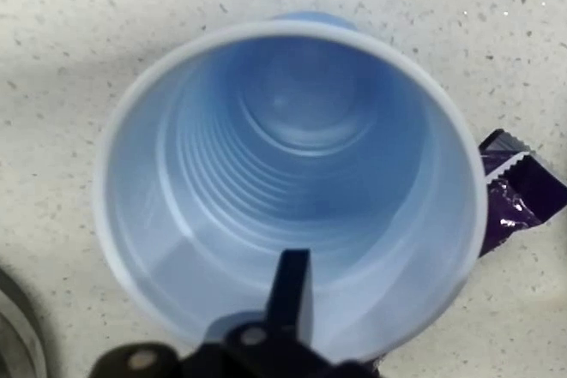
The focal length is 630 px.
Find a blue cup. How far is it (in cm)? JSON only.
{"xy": [290, 145], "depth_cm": 26.1}
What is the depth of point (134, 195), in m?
0.160
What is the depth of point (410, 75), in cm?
13.3
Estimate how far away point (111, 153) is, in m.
0.138
